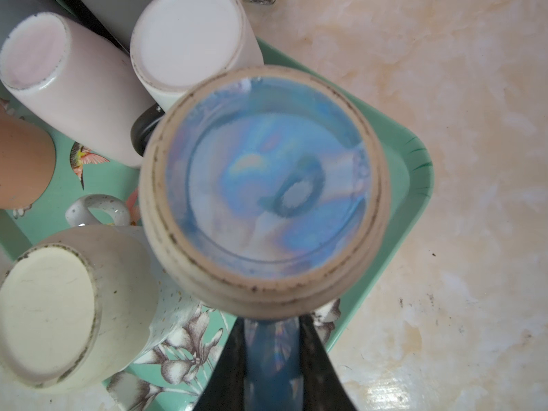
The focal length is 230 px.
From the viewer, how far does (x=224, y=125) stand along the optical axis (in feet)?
0.247

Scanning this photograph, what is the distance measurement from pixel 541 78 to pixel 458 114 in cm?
7.1

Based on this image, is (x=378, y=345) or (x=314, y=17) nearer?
(x=378, y=345)

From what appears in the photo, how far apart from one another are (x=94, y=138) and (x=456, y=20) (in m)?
0.324

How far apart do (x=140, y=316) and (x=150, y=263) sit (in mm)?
28

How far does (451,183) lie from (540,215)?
2.51 inches

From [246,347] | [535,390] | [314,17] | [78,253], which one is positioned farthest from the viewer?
[314,17]

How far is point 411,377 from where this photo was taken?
0.588ft

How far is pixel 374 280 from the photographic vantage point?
173 millimetres

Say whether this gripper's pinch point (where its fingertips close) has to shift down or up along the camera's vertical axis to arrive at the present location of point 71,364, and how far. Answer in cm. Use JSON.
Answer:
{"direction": "down", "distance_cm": 2.8}

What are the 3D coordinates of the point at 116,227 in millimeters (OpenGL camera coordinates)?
(-104, -13, -152)

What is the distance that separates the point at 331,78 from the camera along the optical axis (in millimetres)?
217

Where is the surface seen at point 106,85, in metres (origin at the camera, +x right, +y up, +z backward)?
(-0.112, 0.075, -0.150)

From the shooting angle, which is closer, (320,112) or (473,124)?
(320,112)

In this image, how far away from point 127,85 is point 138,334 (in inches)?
6.11

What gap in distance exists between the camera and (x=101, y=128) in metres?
0.163

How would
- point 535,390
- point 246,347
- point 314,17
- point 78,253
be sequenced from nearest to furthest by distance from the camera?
point 246,347 < point 78,253 < point 535,390 < point 314,17

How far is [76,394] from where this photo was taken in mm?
220

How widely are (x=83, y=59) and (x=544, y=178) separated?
13.30 inches

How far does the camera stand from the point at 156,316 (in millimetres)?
145

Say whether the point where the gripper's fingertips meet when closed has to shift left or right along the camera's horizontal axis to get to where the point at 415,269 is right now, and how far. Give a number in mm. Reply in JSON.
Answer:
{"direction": "right", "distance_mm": 115}

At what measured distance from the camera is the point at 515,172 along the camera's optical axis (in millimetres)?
184

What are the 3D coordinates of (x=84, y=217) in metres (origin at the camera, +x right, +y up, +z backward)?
(-0.139, -0.008, -0.169)

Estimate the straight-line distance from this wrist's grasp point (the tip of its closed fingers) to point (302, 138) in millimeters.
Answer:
71

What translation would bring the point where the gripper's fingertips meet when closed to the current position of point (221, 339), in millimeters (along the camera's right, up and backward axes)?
(-43, -60, -104)

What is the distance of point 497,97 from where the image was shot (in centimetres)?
19.3

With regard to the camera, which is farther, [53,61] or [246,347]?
[53,61]
